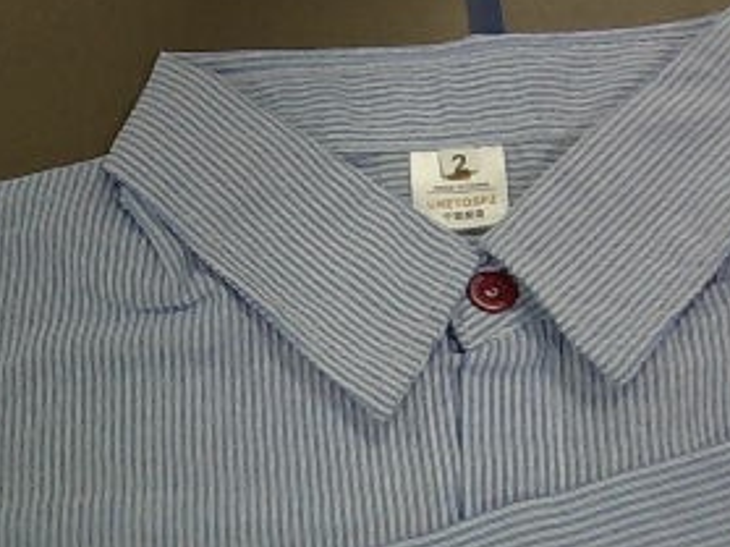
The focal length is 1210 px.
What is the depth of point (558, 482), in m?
0.29
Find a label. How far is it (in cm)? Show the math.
Pixel: (456, 181)
Endpoints: (412, 189), (506, 189)
Apparent size = 506 - 412 = 94 px
Actual size: about 2.5 cm
Distance from the camera = focal length * actual size / apparent size = 1210 * 2.5 / 94 = 32.2 cm
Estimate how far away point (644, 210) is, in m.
0.32
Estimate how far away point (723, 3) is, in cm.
34.2
